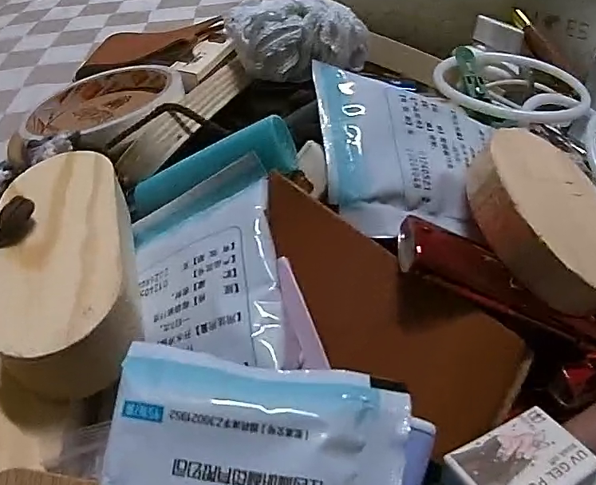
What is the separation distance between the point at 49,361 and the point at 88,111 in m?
0.189

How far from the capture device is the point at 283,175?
6.11 inches

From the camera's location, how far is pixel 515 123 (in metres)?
0.201

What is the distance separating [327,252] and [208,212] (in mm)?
39

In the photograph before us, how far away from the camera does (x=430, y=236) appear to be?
13.7 cm

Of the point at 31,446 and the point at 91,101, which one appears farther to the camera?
the point at 91,101

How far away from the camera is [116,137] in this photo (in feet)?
0.645

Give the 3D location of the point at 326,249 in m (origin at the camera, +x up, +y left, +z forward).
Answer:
(-0.002, -0.008, 0.143)

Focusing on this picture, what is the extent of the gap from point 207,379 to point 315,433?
26 millimetres

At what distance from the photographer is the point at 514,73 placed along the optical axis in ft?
0.816

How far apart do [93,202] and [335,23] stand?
144 mm

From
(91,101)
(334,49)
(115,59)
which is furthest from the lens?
(115,59)

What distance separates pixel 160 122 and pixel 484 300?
0.134 meters

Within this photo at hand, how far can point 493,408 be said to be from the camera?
133mm

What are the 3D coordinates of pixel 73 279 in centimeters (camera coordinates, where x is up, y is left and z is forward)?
(-0.8, 5.9, 12.1)

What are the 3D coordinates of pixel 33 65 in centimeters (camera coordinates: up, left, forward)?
(15.1, 19.6, 33.0)

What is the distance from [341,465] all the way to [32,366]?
7.9 cm

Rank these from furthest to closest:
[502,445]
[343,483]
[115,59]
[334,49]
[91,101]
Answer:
[115,59] → [91,101] → [334,49] → [502,445] → [343,483]

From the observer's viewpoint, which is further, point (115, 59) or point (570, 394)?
point (115, 59)

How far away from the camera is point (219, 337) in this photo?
0.406 ft

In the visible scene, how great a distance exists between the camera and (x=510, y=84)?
0.240m

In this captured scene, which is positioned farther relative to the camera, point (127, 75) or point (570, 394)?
point (127, 75)

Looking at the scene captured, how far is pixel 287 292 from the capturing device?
0.440 ft
